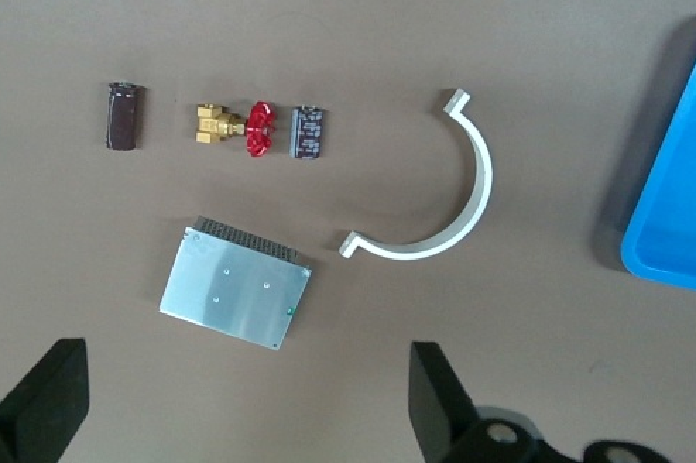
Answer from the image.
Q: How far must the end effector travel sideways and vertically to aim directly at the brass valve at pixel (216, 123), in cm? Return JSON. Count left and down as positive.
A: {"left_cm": 5.2, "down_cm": -6.9}
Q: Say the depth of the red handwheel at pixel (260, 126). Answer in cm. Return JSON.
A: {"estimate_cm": 50.0}
